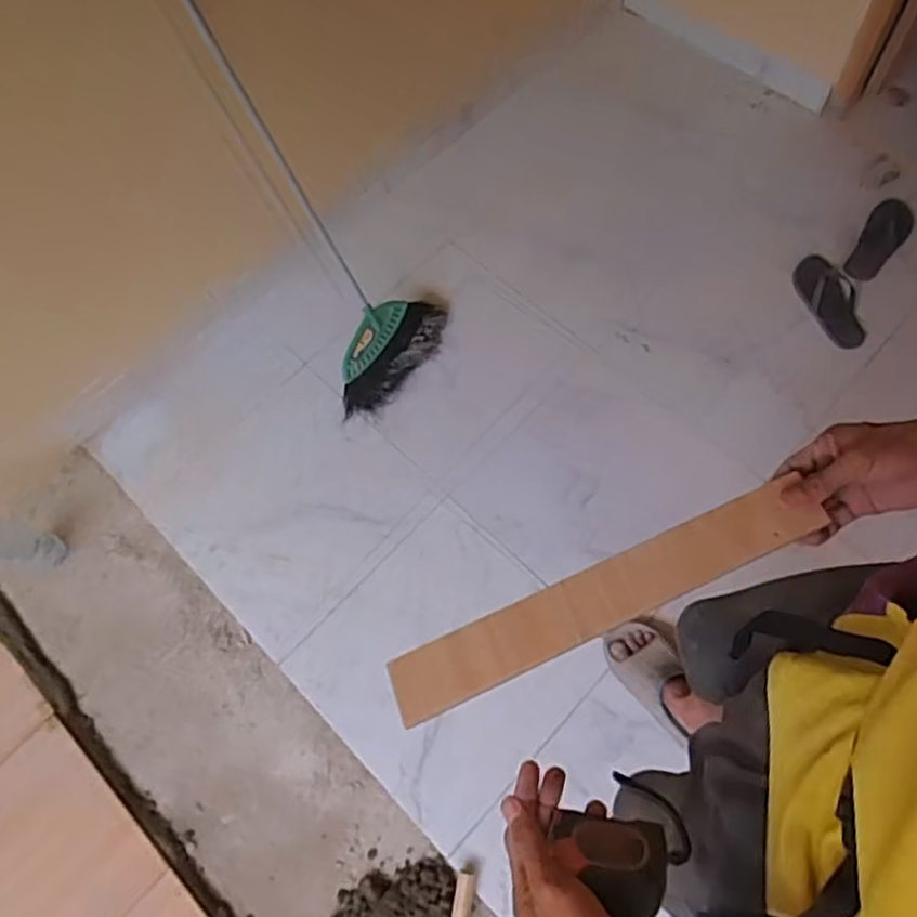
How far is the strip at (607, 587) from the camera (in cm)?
62.3
